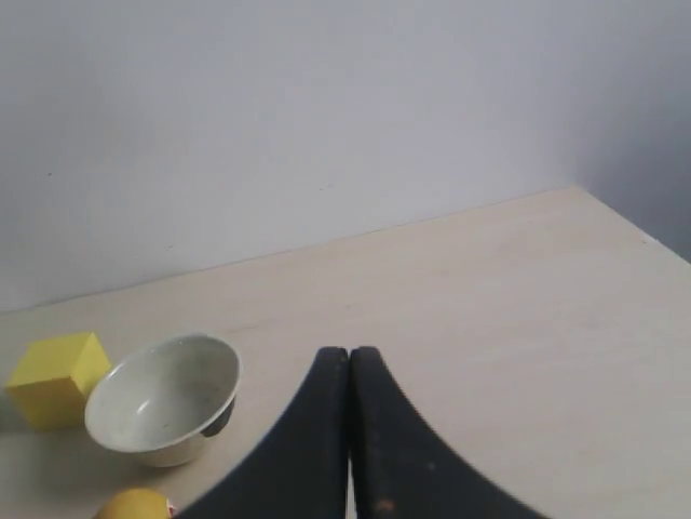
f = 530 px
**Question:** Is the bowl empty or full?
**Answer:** It looks empty

**Question:** For the log: distance between the bowl near (163, 399) and point (246, 215) (centimeters)?
**Answer:** 25.3 cm.

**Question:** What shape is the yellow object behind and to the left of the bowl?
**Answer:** Boxy, like a cube

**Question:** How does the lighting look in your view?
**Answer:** The lighting is soft and rather dim, with no harsh glare.

